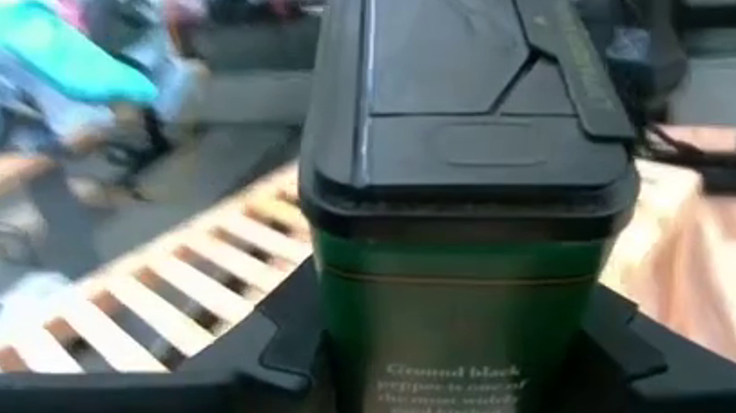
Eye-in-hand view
**Question:** Which of the shelf at (162, 297) and the dark squarish spice jar at (468, 75) is at the front, depth-wise?
**Answer:** dark squarish spice jar

**Question:** Please determine whether pixel (271, 109) is closer to the camera than pixel (243, 336). Yes or no?
**Answer:** no

**Question:** Find the distance between pixel (610, 359) and the shelf at (162, 297). Report lengths in centimeters. Digits only.
**Answer:** 32.4

**Question:** Going by depth from the camera, is pixel (0, 26) the nearer one relative to pixel (173, 67)? Yes or no?
**Answer:** yes

**Question:** Range to pixel (133, 48) (centimeters)? Digits only.
**Answer:** 127.1

**Question:** Has pixel (610, 359) got more than 4.7 cm of space between it and the camera? Yes or no?
**Answer:** yes

